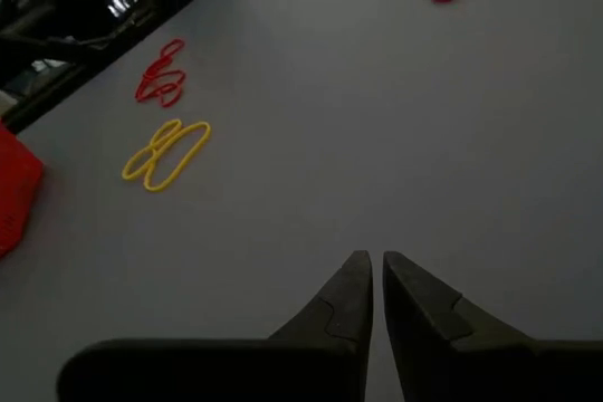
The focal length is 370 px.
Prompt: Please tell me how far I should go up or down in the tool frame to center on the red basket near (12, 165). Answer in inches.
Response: down by 1.2 inches

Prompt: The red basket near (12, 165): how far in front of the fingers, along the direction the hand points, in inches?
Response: 9.3 inches

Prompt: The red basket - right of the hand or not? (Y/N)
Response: N

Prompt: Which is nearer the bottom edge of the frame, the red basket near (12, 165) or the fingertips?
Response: the fingertips

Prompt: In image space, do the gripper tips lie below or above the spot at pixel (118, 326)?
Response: above

